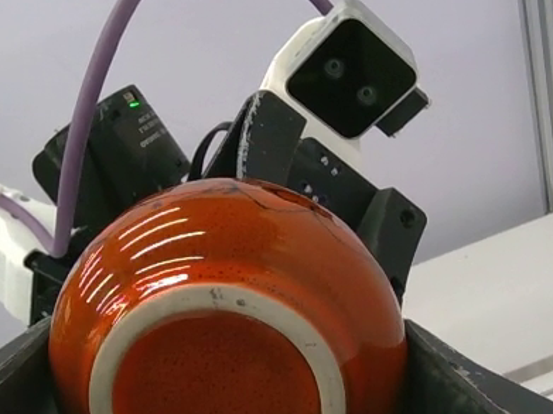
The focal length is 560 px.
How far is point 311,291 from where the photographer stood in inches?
4.19

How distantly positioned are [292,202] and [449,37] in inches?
28.67

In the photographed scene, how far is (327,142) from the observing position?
0.238m

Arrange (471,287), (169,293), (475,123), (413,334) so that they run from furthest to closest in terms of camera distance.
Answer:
(475,123) > (471,287) > (413,334) > (169,293)

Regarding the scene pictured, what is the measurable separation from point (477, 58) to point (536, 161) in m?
0.190

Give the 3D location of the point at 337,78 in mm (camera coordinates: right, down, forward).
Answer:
(24, -52, 233)

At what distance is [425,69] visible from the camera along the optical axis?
0.784 meters

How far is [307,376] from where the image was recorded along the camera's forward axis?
104 mm

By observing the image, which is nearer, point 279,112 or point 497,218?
point 279,112

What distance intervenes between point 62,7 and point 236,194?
0.656 m

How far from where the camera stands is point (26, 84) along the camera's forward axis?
69.4cm

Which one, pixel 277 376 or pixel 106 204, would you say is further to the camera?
pixel 106 204

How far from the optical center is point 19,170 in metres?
0.724

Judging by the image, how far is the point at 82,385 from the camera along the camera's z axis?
10.7 cm

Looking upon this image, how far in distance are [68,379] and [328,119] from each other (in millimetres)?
164

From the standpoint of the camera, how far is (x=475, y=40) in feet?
2.565

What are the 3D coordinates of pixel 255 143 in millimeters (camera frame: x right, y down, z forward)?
(-7, -21, 191)

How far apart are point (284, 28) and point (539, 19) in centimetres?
33.8

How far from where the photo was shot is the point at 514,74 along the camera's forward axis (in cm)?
80.6

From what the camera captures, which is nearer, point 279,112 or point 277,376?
point 277,376

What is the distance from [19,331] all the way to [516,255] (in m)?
0.718

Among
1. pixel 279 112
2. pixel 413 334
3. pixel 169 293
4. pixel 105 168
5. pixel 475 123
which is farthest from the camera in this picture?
pixel 475 123

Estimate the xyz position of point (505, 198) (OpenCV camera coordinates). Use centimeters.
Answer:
(35.0, -1.1, 86.9)
